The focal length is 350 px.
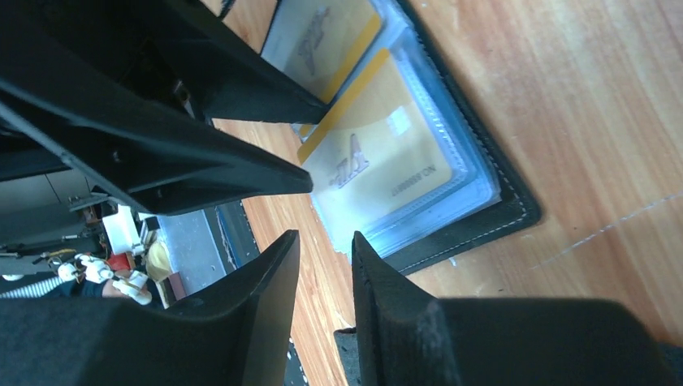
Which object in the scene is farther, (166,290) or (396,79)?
(166,290)

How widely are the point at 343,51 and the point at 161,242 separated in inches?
30.63

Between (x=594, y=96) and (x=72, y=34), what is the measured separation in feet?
0.57

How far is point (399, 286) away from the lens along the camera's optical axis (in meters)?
0.09

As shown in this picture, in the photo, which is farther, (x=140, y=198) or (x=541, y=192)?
(x=140, y=198)

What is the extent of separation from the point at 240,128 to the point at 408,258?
185 mm

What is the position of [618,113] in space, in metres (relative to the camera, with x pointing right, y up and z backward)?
(0.072, 0.021, -0.091)

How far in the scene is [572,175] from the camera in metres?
0.10

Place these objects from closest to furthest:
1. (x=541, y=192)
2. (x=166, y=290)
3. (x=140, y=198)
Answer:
(x=541, y=192) → (x=140, y=198) → (x=166, y=290)

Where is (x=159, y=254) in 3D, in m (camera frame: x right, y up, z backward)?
(-0.441, -0.148, -0.838)

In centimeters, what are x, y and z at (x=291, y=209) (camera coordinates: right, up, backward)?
(-3.6, -1.2, -25.1)

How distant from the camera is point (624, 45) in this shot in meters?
0.09

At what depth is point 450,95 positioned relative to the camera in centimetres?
12.0

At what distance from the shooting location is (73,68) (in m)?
0.11

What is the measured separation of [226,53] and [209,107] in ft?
0.14

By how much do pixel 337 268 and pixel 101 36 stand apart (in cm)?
16.8

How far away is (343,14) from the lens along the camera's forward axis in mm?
147

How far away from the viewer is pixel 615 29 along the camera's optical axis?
0.09 metres

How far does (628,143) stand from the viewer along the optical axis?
0.09 meters

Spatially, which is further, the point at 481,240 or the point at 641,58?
the point at 481,240

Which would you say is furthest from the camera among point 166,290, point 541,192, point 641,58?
point 166,290

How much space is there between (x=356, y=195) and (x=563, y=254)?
0.08 metres

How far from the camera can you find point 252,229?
32.2 centimetres
